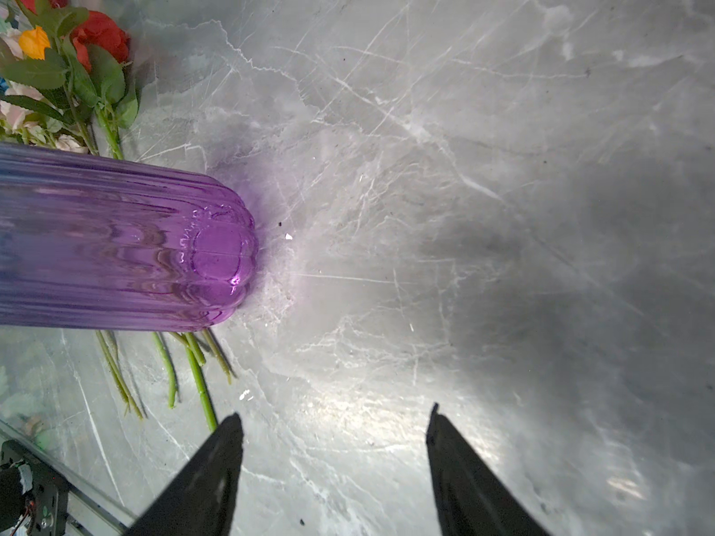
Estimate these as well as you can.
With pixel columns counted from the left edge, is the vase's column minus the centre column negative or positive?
negative

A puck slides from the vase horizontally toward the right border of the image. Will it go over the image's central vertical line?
yes

